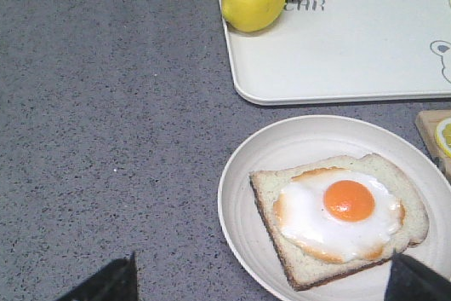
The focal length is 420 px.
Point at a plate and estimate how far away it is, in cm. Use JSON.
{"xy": [296, 141], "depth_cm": 39.5}
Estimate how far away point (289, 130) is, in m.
0.392
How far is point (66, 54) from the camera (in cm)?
45.7
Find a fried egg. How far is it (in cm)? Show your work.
Position in the image: (336, 212)
Edge pixels: (291, 179), (383, 245)
Size in the image = sqrt((383 - 291)^2 + (245 - 179)^2) = 113 px
Actual size: about 9.0 cm
Distance from the camera = focal length * actual size / size in the image = 420 * 9.0 / 113 = 33.5 cm
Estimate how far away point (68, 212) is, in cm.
33.9
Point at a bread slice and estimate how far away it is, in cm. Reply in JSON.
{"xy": [305, 272], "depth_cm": 30.8}
